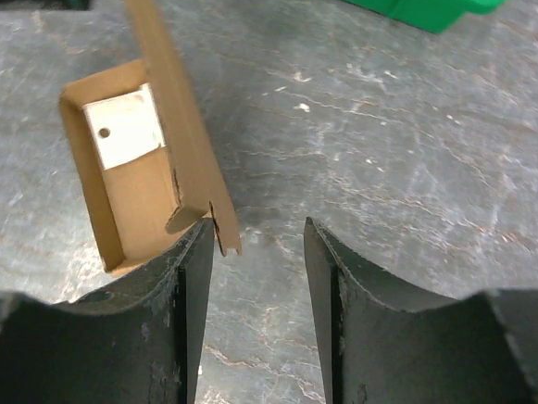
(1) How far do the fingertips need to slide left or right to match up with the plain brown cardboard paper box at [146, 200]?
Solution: About 7.9 centimeters left, I think.
